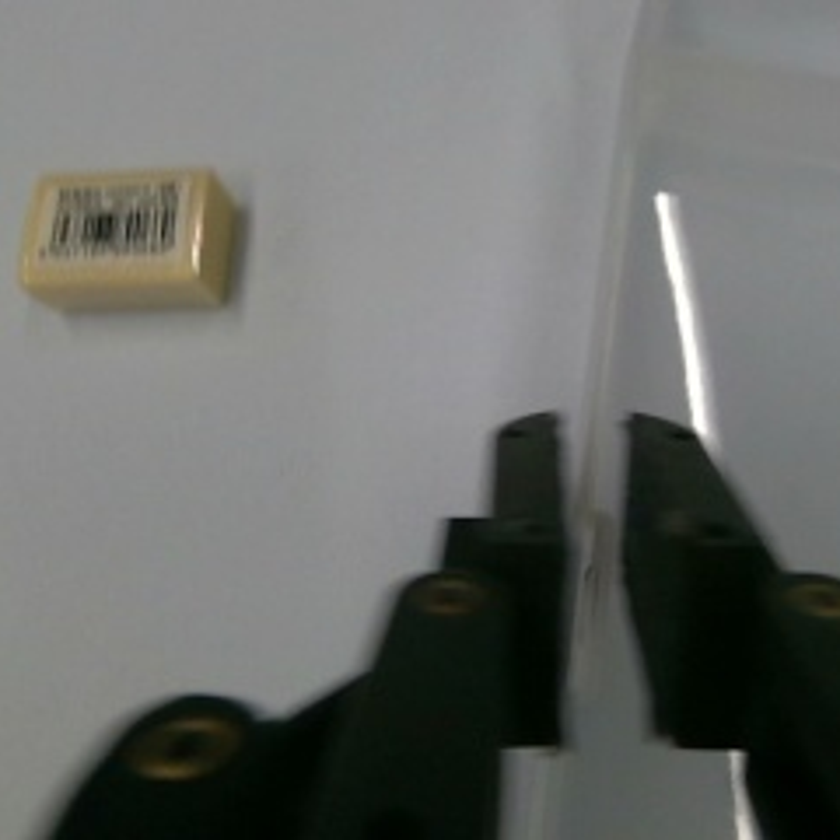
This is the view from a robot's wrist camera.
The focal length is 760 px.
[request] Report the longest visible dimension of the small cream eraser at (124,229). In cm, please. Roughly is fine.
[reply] About 3 centimetres, I think.
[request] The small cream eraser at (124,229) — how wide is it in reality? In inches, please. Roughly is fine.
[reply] That'd be about 1 inch.
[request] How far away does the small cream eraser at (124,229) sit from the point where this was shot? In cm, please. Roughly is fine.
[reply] About 13 centimetres.
